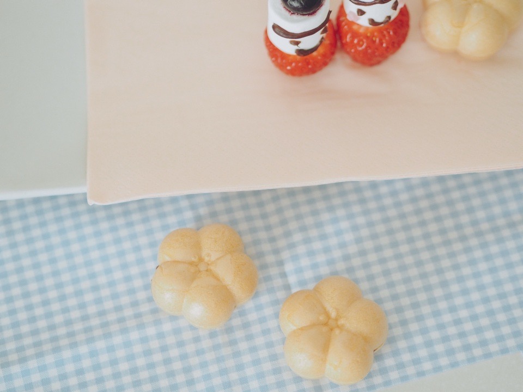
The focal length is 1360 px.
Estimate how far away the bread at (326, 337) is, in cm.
60.2
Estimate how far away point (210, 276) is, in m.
0.600
